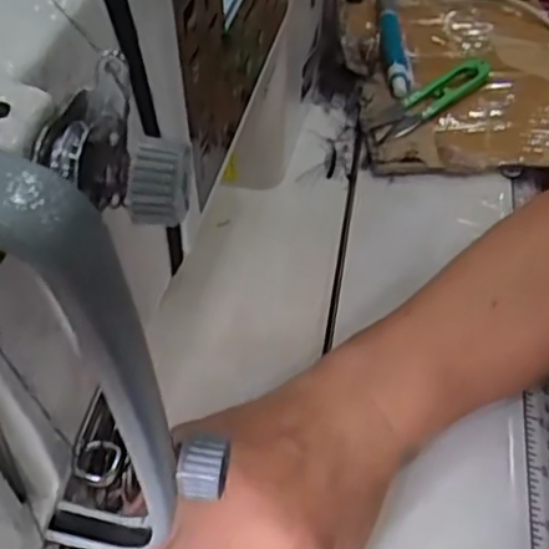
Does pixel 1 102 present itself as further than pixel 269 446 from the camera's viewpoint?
No

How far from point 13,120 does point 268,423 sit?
0.174 metres

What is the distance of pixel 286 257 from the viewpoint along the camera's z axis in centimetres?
40.4

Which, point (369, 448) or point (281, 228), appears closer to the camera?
point (369, 448)

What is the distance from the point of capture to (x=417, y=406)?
0.952 ft

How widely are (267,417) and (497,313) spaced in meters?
0.113

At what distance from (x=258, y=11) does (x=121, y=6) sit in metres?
0.132

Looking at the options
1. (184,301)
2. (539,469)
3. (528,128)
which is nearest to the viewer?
(539,469)

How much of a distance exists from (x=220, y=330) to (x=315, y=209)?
10.0 centimetres

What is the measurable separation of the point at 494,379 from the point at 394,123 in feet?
0.657

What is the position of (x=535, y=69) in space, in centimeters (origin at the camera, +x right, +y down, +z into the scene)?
(17.5, -13.7, 49.5)

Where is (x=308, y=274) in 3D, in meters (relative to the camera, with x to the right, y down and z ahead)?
(0.018, 0.000, 0.397)

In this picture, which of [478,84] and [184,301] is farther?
[478,84]

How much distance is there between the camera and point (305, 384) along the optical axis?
29.5 cm

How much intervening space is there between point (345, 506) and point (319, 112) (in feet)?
0.944

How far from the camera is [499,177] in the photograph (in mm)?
443

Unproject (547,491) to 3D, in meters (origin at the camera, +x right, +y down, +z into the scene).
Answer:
(0.119, 0.095, 0.325)

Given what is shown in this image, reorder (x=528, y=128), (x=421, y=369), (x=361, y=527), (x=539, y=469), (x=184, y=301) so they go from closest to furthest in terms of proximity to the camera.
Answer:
(x=361, y=527), (x=421, y=369), (x=539, y=469), (x=184, y=301), (x=528, y=128)

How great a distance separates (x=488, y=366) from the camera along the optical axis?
1.004 ft

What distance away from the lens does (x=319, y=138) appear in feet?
1.520

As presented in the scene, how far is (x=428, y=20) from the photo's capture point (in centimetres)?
53.2

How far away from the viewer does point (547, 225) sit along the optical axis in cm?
35.0

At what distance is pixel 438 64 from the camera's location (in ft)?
1.661
